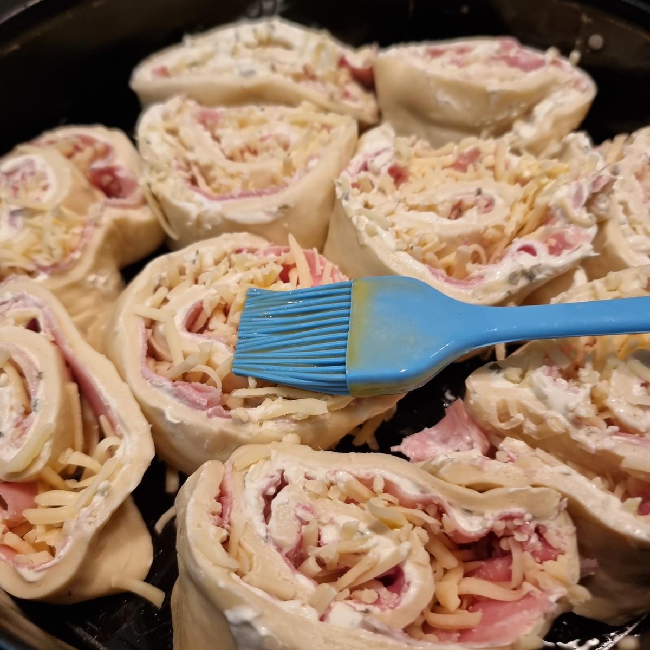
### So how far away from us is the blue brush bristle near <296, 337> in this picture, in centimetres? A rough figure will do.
Looking through the camera, the blue brush bristle near <296, 337> is about 25 cm away.

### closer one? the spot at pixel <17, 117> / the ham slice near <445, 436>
Between the ham slice near <445, 436> and the spot at pixel <17, 117>, the nearer to the camera turns out to be the ham slice near <445, 436>.

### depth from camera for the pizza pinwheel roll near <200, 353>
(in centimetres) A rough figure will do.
The pizza pinwheel roll near <200, 353> lies at roughly 25 cm from the camera.

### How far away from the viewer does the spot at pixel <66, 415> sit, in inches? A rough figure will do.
In camera coordinates, the spot at pixel <66, 415> has a depth of 10 in.

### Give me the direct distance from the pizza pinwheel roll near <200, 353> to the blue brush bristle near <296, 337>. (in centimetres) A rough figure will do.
The vector from the pizza pinwheel roll near <200, 353> to the blue brush bristle near <296, 337> has a length of 3 cm.

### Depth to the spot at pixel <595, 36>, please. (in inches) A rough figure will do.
The spot at pixel <595, 36> has a depth from the camera of 13 in.

